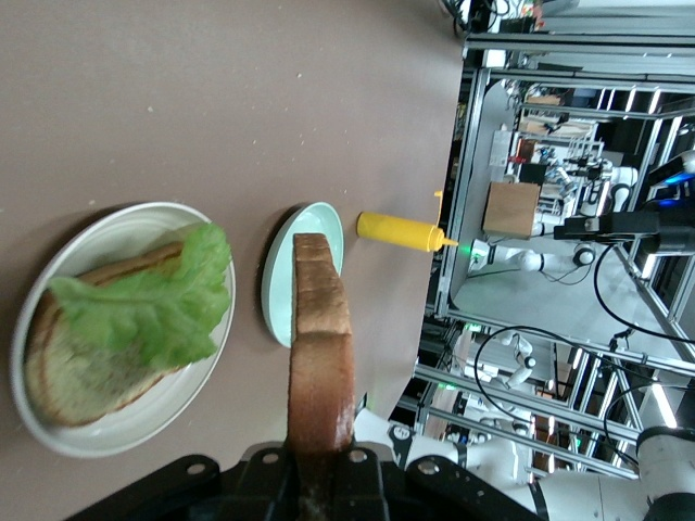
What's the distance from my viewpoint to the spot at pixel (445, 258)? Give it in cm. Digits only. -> 217.0
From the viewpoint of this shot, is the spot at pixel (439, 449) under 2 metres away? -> yes
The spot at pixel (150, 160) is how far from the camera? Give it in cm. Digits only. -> 32.8
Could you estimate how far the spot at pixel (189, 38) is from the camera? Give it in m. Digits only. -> 0.338
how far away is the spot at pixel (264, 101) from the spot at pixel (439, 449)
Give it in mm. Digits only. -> 811
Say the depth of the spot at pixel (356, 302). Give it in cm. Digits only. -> 85.7
